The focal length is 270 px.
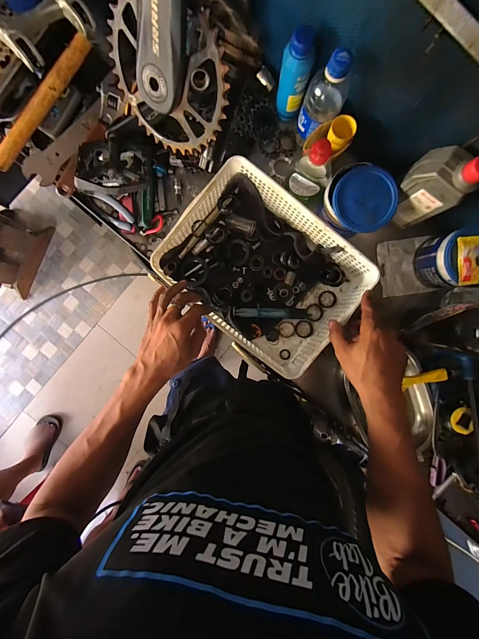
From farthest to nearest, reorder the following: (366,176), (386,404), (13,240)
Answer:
(13,240) → (366,176) → (386,404)

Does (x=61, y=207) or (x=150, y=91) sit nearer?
(x=150, y=91)

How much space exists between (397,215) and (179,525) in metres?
0.576

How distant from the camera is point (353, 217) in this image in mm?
458

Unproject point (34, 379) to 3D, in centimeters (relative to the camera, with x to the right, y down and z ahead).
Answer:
(-106.3, 30.8, 135.5)

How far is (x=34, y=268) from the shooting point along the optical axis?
1310 mm

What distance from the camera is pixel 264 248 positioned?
1.753 ft

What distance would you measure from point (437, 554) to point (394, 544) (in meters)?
0.045

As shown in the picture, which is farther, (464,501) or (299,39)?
(464,501)

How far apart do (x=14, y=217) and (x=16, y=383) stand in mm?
842

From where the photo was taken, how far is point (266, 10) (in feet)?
1.428

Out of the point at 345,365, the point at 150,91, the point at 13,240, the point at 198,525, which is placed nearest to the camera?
the point at 198,525

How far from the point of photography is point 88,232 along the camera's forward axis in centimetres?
134.4

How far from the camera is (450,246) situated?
1.536 ft

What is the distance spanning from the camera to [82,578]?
18.0cm

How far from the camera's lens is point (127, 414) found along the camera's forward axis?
377mm

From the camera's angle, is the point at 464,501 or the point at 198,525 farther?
the point at 464,501

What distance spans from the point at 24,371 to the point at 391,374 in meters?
1.647

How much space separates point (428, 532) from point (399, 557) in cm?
5.2

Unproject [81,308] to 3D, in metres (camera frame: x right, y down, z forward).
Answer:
(-0.816, -0.060, 1.359)

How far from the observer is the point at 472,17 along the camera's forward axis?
0.284 metres

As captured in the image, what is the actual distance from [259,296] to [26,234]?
49.83 inches

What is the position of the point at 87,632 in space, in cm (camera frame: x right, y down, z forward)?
(-8.9, 18.3, 15.3)
